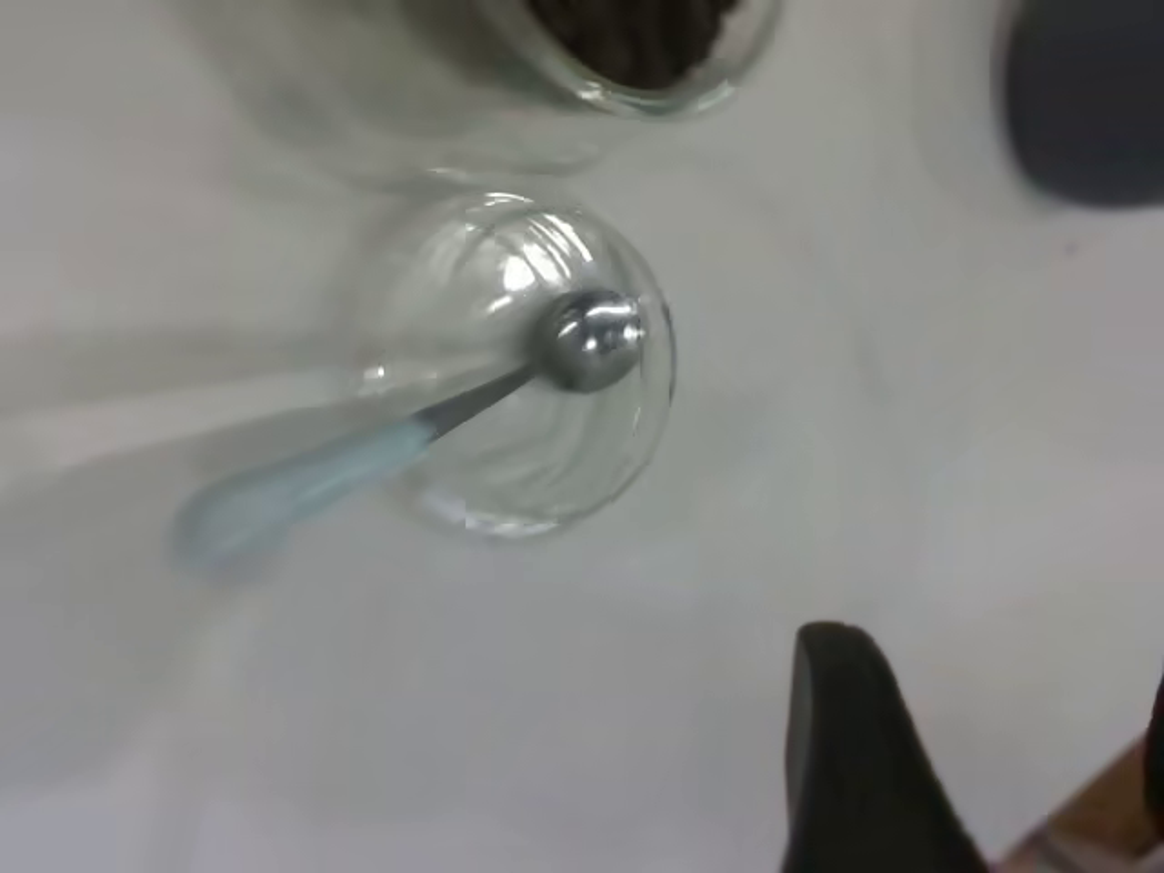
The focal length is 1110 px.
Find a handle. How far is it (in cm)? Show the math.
Pixel: (248, 510)
Opposite edges: (176, 542), (434, 431)
Size in pixels = √((434 - 176)² + (542 - 431)²) = 281 px
True size ≈ 6.2 cm
Depth = focal length × true size / size in pixels = 1110 × 6.2 / 281 = 24.5 cm
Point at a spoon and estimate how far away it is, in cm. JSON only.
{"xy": [584, 346], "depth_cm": 30.1}
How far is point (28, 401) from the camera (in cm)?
21.4
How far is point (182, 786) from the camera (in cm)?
23.7
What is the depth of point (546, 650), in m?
0.300
